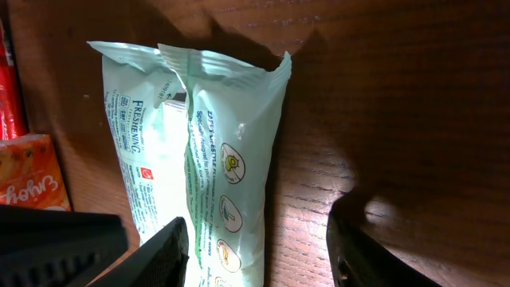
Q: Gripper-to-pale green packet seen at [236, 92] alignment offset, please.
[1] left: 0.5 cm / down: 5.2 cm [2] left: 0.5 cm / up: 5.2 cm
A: 2
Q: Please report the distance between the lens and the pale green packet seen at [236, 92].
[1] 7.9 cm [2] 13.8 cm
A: 1
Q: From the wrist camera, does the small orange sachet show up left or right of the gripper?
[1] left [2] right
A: 1
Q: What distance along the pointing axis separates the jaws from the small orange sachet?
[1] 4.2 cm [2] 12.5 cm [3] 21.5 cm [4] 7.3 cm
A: 4
